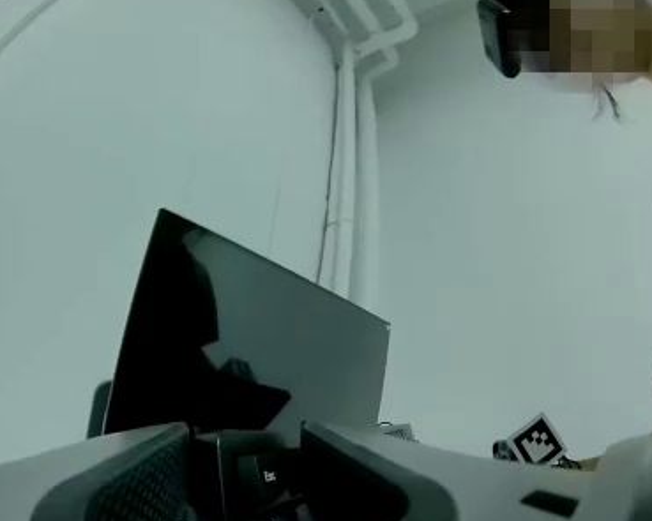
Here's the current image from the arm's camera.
> Estimate how far from the lens the spot at pixel [405, 302] is. I need it in inches.
It's roughly 42.5in from the lens.
> For the log: distance between the spot at pixel [363, 359] and the spot at pixel [246, 193] in inches?
I get 19.4in.
> How much distance separates the camera from the spot at pixel [246, 193] in inches?
Its depth is about 26.3in.
> What's the distance to the spot at pixel [467, 408] from the camera position in inches?
About 33.6in.
> If I'm looking through this camera, how far away is the spot at pixel [363, 359] in inches?
Looks like 22.4in.
> am i right that the spot at pixel [361, 181] is further from camera than the spot at pixel [197, 200]
Yes.
> What's the distance from my viewpoint to the spot at pixel [356, 332] in inches?
21.7in.
